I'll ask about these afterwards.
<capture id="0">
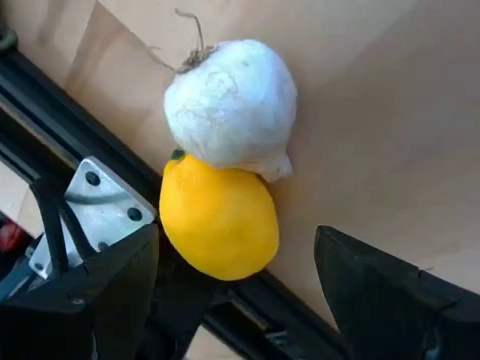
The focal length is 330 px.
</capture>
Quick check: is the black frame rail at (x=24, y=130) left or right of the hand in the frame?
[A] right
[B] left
[B]
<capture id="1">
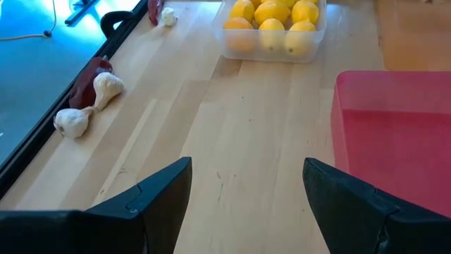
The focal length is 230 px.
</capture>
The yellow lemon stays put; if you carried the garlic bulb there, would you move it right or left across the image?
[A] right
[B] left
[A]
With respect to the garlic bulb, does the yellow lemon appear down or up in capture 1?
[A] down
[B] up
[B]
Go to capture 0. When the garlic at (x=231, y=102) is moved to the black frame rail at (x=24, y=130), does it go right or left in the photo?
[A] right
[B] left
[B]
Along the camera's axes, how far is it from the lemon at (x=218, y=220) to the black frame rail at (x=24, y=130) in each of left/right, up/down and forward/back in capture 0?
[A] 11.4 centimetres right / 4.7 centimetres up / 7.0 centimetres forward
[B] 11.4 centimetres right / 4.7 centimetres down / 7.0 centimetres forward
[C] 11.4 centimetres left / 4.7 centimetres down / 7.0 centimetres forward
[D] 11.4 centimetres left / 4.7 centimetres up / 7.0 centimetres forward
[D]
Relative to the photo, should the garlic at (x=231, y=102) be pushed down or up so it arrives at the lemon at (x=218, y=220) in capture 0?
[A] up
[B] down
[B]
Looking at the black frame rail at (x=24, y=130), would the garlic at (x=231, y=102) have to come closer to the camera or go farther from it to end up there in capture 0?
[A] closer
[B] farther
[B]
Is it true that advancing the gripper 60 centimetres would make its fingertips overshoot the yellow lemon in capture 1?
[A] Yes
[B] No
[A]
